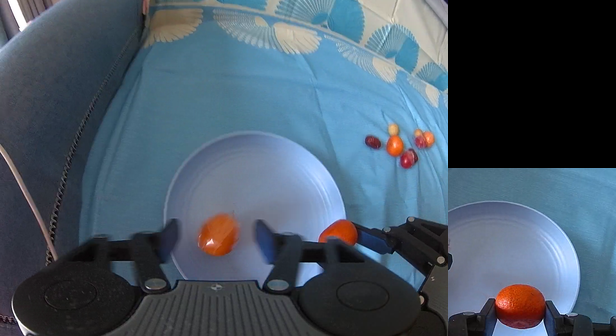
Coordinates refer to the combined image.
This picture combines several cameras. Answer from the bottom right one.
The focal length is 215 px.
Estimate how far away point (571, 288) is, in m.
0.202
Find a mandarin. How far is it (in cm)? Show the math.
Position in the image: (520, 309)
Edges: (494, 306), (545, 306)
Apparent size = 545 - 494 = 51 px
True size: about 3.0 cm
Distance from the camera = focal length * true size / apparent size = 215 * 3.0 / 51 = 12.6 cm
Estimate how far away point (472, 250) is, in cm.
24.2
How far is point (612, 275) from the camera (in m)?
0.232
